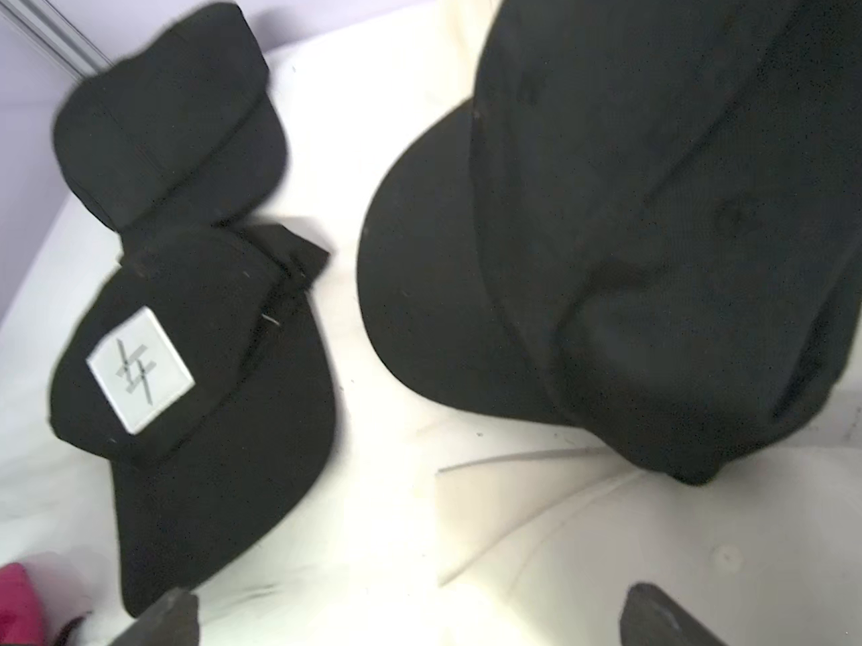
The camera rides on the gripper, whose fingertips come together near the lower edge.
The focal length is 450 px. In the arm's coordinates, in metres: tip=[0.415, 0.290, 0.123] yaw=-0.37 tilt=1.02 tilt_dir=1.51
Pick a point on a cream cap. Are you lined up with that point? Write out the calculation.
Cream cap: at (746, 589)
Spot straight below the gripper: (504, 612)
Error right in the image: about 0.067 m
Error up in the image: about 0.006 m
Image right, in the arm's axes = (cos(yaw), sin(yaw)) = (cos(-0.37), sin(-0.37)) = (0.932, -0.362)
Image up, in the arm's axes = (-sin(yaw), cos(yaw)) = (0.362, 0.932)
Move = error right * image right + error up * image up = 0.067 * (0.932, -0.362) + 0.006 * (0.362, 0.932) = (0.065, -0.019) m
Goal = tip + move = (0.415, 0.290) + (0.065, -0.019) = (0.480, 0.271) m
Distance to move = sqrt(0.065^2 + (-0.019)^2) = 0.068 m
Lined up (within 0.02 m)? 0.068 >= 0.02, so no
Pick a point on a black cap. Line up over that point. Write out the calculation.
Black cap: at (640, 240)
Spot straight below the gripper: (504, 612)
Error right in the image: about 0.059 m
Error up in the image: about 0.072 m
Image right, in the arm's axes = (cos(yaw), sin(yaw)) = (cos(-0.37), sin(-0.37)) = (0.932, -0.362)
Image up, in the arm's axes = (-sin(yaw), cos(yaw)) = (0.362, 0.932)
Move = error right * image right + error up * image up = 0.059 * (0.932, -0.362) + 0.072 * (0.362, 0.932) = (0.081, 0.046) m
Goal = tip + move = (0.415, 0.290) + (0.081, 0.046) = (0.496, 0.336) m
Distance to move = sqrt(0.081^2 + 0.046^2) = 0.093 m
Lined up before moving (within 0.02 m)? 0.093 >= 0.02, so no
